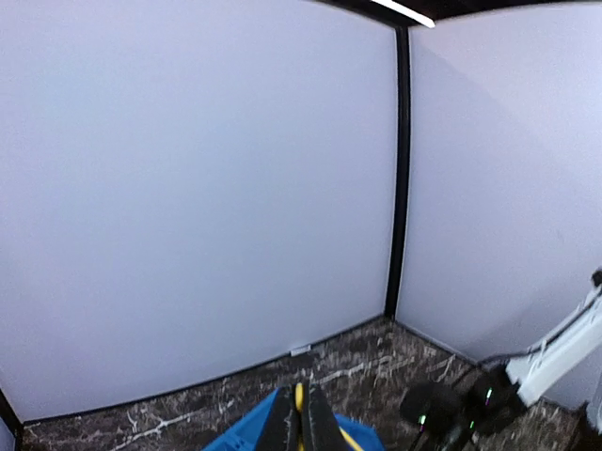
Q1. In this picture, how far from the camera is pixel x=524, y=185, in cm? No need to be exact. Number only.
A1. 64

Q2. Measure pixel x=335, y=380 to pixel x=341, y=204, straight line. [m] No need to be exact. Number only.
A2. 0.46

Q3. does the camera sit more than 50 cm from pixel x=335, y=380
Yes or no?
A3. Yes.

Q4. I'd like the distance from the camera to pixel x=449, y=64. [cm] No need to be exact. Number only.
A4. 75

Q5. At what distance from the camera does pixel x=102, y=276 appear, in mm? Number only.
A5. 566

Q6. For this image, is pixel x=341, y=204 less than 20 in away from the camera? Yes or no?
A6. No.

